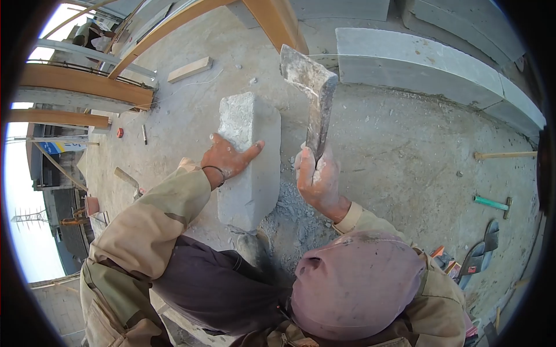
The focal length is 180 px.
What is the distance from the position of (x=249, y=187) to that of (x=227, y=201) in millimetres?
72

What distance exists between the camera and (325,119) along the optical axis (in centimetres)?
21.9

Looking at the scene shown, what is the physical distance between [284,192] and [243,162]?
0.25 metres

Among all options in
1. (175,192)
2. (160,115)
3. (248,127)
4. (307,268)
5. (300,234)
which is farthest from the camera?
(160,115)

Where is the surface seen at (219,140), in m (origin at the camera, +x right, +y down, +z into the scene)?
(-0.137, -0.071, 0.387)

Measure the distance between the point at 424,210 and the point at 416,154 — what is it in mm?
190

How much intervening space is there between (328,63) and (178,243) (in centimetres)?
65.9

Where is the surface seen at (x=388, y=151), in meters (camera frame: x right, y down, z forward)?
(0.333, -0.062, 0.472)

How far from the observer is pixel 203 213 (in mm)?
699

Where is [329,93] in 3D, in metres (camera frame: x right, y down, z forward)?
(0.059, -0.092, 0.192)

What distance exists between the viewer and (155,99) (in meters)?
0.81

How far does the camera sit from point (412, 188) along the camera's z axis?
44.8 cm

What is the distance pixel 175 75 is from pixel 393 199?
109.2cm

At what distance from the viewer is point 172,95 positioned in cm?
74.9

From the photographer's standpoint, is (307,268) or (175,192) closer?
(307,268)

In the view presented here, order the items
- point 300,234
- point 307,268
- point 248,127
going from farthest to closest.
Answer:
1. point 300,234
2. point 248,127
3. point 307,268

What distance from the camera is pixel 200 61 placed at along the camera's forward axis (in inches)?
25.56

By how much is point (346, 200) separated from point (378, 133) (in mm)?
286

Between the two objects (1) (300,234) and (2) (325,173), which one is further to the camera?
(1) (300,234)

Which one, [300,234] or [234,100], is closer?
[234,100]

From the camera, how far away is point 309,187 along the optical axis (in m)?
0.29

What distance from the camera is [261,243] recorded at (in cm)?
60.0

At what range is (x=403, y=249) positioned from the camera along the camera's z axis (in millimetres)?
133
